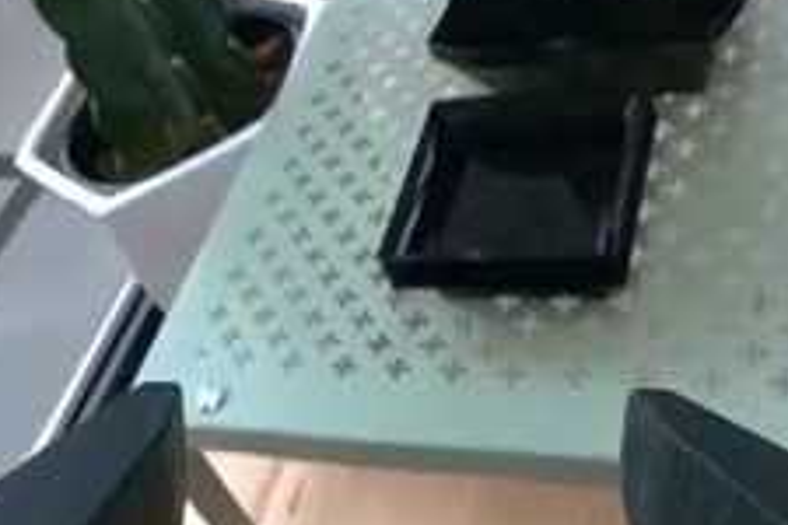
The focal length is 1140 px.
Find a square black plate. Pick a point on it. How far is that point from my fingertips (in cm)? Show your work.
Where the fingertips would meet: pixel (423, 450), depth ≈ 11.0 cm
Square black plate: pixel (523, 190), depth ≈ 30.6 cm
Ahead = object depth - fingertip depth = 30.6 - 11.0 = 19.6 cm
Right of the fingertips ≈ 4.5 cm
Down from the fingertips ≈ -3.5 cm
Straight-line distance = √(ahead² + right² + down²) = √(19.6² + 4.5² + (-3.5)²) = 20.4 cm
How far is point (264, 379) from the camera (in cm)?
31.4
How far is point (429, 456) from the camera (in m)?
0.28
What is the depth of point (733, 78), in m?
0.32
